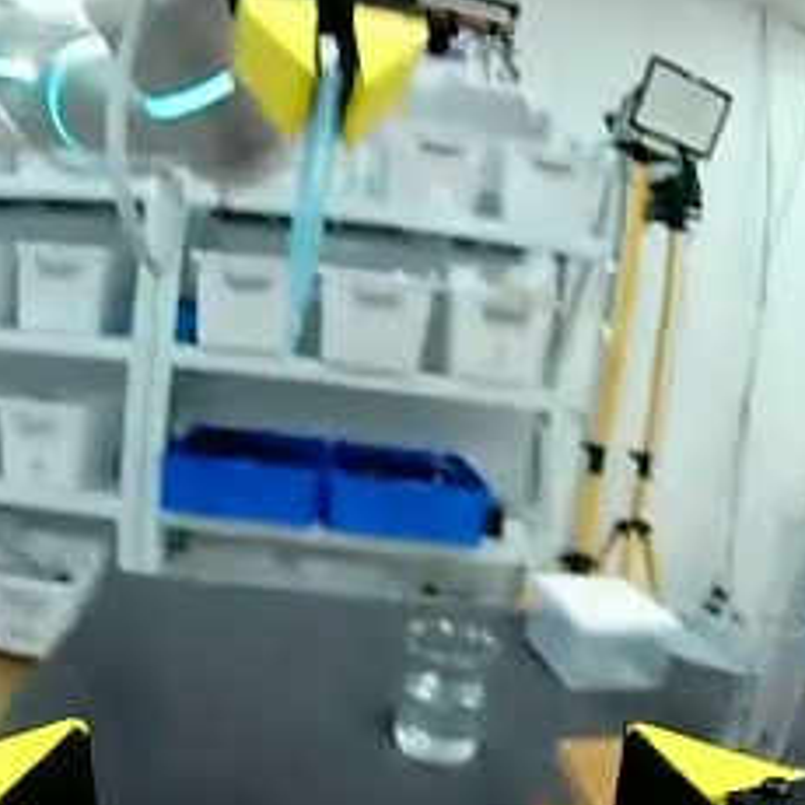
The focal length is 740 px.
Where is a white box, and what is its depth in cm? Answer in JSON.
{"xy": [372, 306], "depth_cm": 176.8}
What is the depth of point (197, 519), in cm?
188.1
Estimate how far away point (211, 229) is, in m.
2.221
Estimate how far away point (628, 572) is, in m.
2.100
